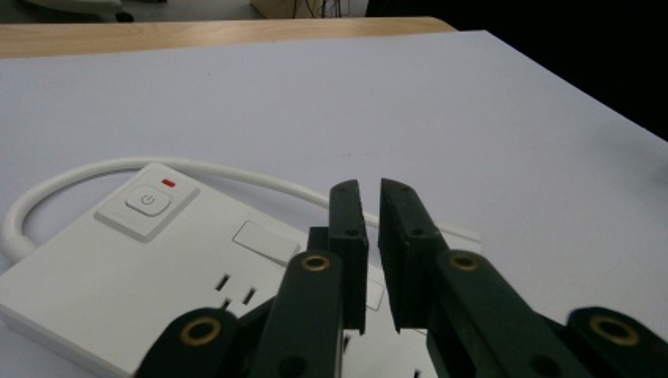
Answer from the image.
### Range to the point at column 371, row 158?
Around 262 mm.

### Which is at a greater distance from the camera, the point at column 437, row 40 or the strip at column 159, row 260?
It's the point at column 437, row 40.

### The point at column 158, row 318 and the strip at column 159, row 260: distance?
Approximately 25 mm.

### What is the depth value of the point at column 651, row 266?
Approximately 253 mm.

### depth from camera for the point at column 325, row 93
It's about 310 mm away.

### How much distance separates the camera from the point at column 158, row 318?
The point at column 158, row 318 sits about 128 mm away.

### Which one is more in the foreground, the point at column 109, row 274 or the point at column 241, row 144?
I'd say the point at column 109, row 274.

